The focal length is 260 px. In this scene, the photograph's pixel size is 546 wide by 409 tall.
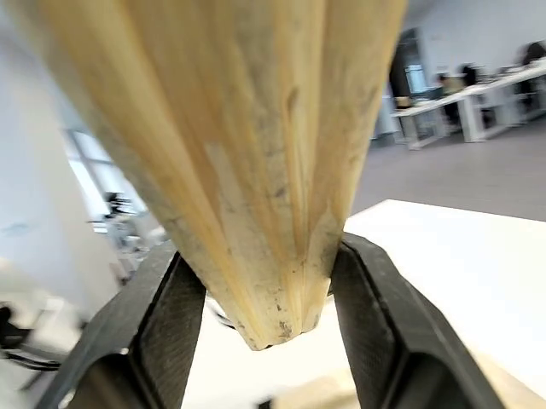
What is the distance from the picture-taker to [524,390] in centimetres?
20.8

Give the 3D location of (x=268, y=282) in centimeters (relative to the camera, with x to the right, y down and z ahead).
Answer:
(-0.1, 1.8, 7.5)

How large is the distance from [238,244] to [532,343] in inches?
14.57

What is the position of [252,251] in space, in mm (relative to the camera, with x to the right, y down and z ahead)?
(-5, 8, 64)

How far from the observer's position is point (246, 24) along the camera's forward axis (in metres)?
0.03

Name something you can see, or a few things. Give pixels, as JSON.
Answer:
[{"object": "leg", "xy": [255, 152]}]

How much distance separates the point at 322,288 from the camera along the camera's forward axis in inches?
3.59

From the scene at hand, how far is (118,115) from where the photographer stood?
3.8 cm

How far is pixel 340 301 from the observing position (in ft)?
0.26

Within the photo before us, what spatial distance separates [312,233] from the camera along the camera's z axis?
0.06 meters

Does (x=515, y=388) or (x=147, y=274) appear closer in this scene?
(x=147, y=274)

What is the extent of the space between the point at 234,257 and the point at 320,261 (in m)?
0.03

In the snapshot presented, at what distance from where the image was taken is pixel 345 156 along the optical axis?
2.09 inches

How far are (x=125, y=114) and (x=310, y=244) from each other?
0.05 metres

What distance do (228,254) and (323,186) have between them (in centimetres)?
2.8

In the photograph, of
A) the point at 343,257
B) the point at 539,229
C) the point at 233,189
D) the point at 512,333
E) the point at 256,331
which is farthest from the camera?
the point at 539,229

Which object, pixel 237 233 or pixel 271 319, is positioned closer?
pixel 237 233

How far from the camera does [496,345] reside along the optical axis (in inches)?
11.10
